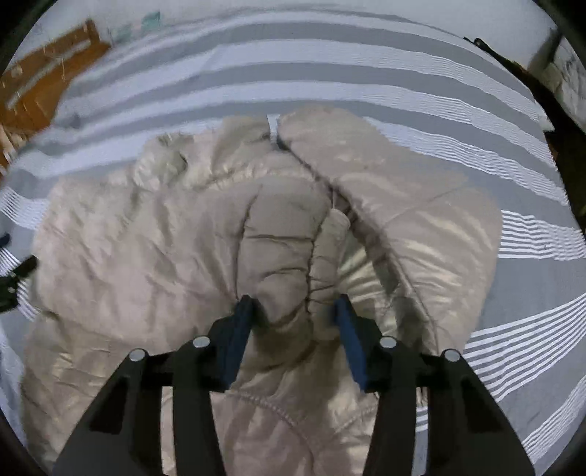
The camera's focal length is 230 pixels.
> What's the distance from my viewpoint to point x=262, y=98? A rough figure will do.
0.42 metres
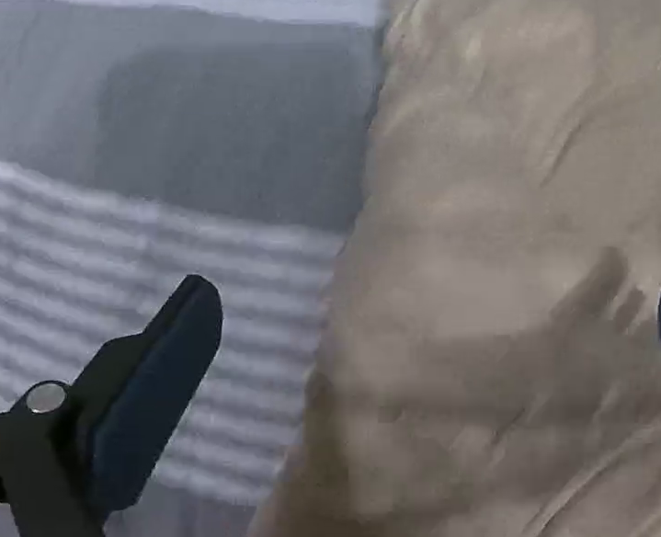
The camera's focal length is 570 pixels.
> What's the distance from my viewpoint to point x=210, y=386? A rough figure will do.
0.17 metres
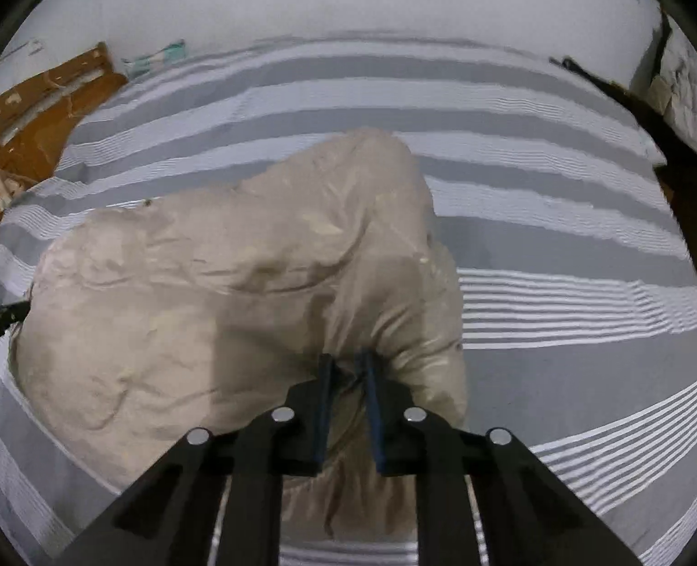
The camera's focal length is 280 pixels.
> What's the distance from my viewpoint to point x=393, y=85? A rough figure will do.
0.51 metres
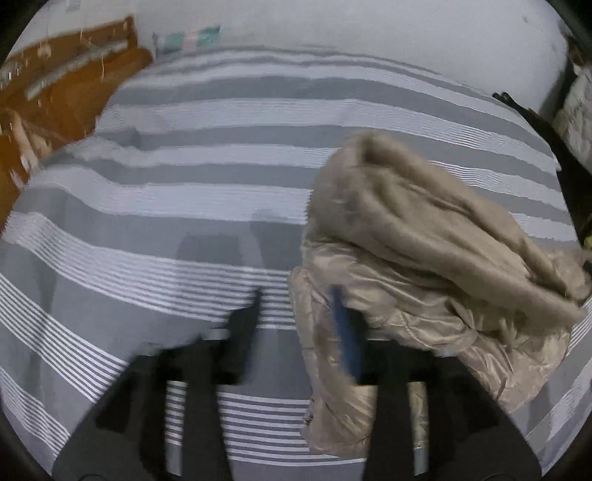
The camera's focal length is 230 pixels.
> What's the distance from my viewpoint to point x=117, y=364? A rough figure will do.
0.22 metres
